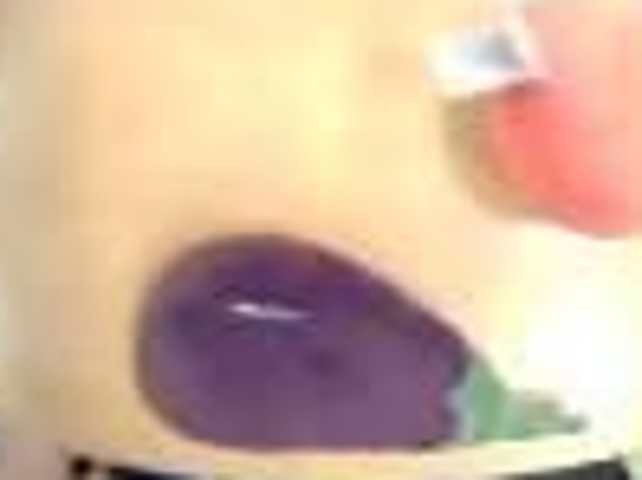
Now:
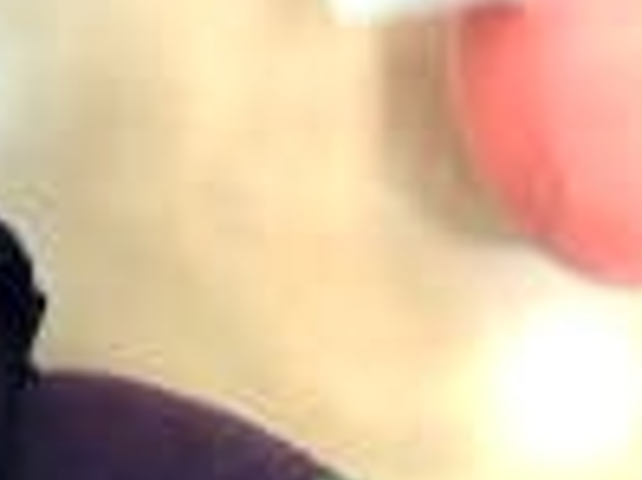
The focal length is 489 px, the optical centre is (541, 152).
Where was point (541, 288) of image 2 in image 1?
[558, 245]
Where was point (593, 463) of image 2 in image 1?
[591, 380]
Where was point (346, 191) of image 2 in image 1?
[427, 193]
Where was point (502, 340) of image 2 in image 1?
[527, 289]
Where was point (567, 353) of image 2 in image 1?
[571, 298]
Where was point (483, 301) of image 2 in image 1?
[514, 263]
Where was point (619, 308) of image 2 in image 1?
[605, 267]
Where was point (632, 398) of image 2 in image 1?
[617, 332]
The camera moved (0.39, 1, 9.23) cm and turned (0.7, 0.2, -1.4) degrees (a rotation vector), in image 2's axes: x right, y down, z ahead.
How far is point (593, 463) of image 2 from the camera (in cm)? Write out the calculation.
Same point in image 1: (591, 380)
Lens distortion: too large to triangulate
Depth by eye ≈ 18.5 cm
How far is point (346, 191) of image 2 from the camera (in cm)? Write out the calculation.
Same point in image 1: (427, 193)
Lens distortion: too large to triangulate
Depth by eye ≈ 15.5 cm
